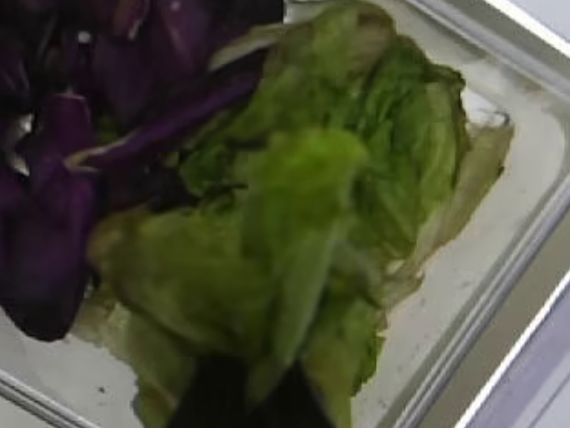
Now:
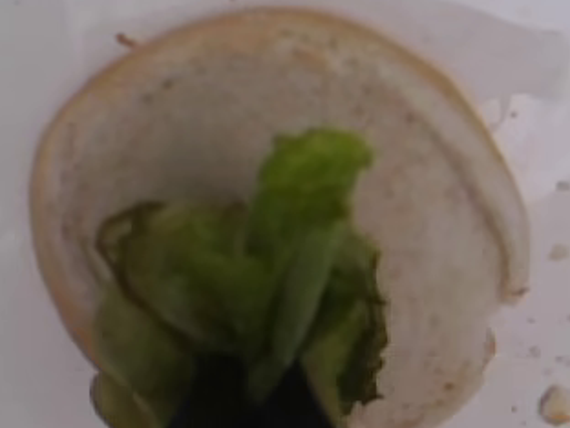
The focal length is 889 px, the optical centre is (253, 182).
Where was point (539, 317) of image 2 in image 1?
out of view
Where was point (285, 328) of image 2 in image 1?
moved
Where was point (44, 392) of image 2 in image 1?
out of view
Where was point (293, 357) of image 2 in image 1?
on the gripper
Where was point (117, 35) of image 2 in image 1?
out of view
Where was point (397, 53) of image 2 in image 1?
out of view
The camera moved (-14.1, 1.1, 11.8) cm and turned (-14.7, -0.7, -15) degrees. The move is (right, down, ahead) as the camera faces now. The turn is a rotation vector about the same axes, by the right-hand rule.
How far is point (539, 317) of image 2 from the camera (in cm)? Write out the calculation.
Same point in image 1: out of view, so can't triangulate
Depth ≈ 18.2 cm
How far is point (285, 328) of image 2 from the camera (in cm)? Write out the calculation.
Same point in image 1: it moved, so can't triangulate
Depth ≈ 11.3 cm
